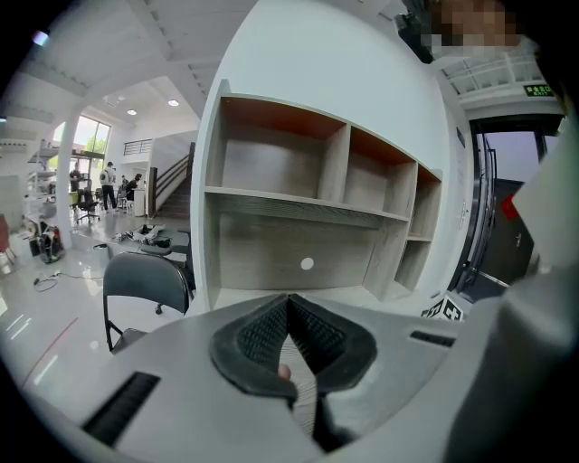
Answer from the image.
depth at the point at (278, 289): 0.491 metres.
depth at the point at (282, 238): 0.447 metres.
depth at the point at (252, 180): 0.385 metres.
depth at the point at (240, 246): 0.423 metres.
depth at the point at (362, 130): 0.285 metres.
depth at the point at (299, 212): 0.425 metres.
